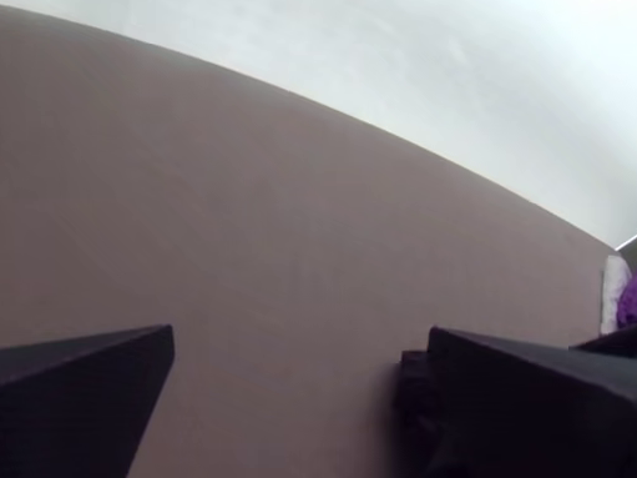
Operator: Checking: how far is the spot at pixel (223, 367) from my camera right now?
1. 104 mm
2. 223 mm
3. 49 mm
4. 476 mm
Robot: 2
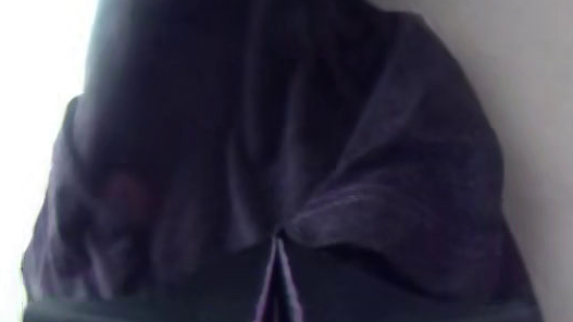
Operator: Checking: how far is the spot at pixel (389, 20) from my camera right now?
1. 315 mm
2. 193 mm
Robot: 2
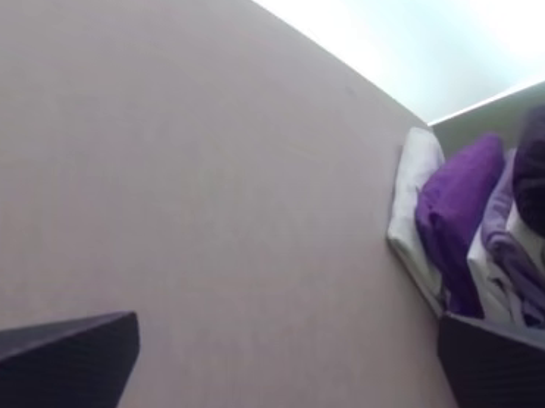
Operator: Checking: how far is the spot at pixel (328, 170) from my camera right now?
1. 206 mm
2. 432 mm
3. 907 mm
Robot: 2
